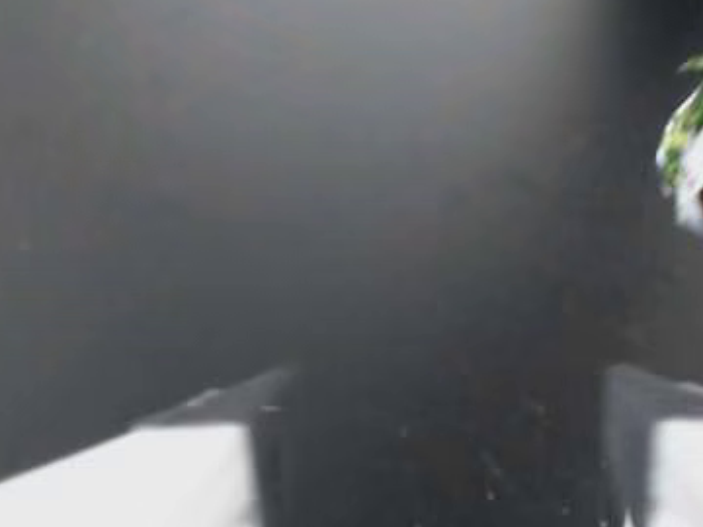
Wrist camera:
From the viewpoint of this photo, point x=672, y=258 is 364 millimetres away.
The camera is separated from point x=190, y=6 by 427 millimetres.
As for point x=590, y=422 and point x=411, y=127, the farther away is point x=411, y=127.
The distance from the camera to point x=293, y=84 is 404 millimetres.
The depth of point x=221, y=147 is 383 millimetres.
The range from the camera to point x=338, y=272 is 352 millimetres.
